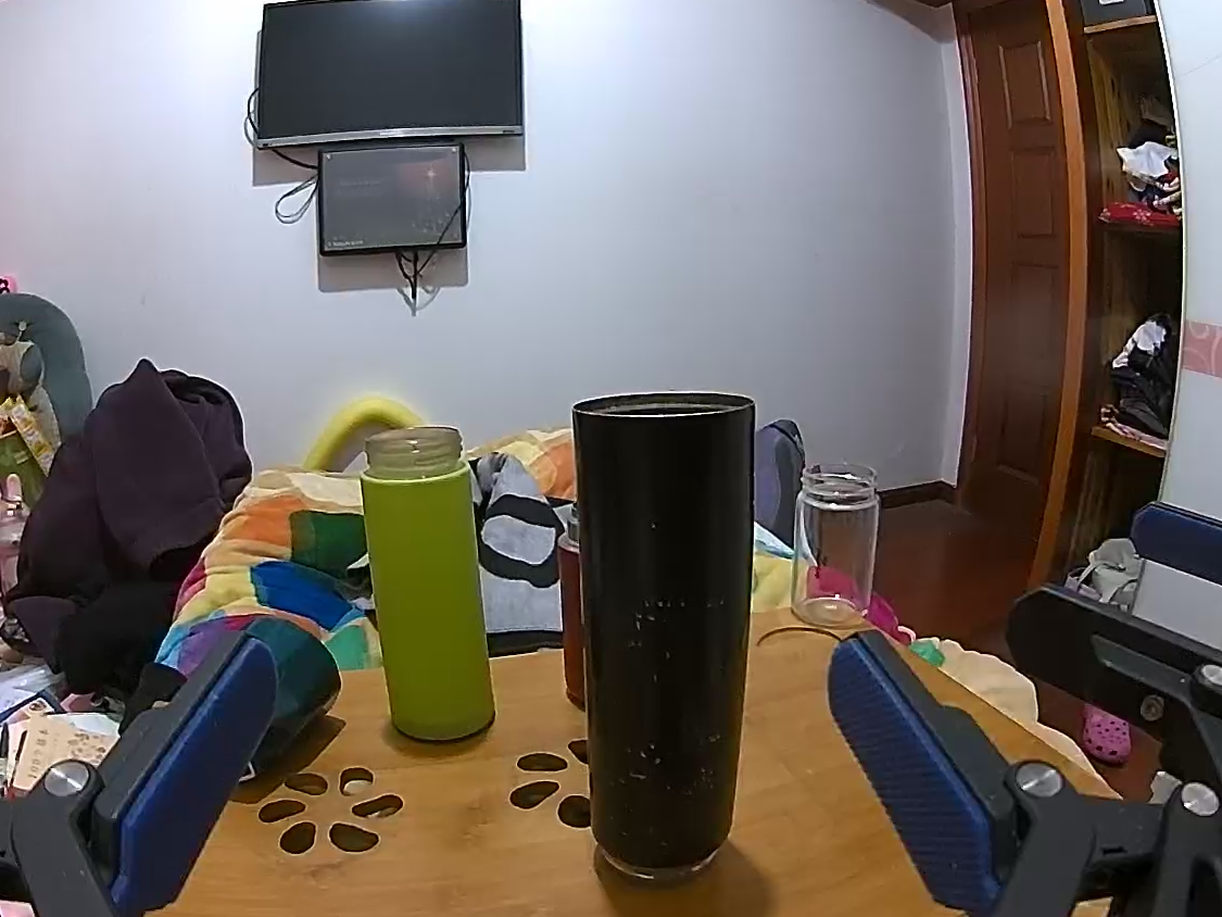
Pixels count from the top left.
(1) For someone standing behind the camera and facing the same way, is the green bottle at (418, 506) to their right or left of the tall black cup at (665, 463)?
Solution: left
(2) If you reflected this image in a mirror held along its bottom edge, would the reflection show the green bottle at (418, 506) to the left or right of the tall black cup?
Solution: left
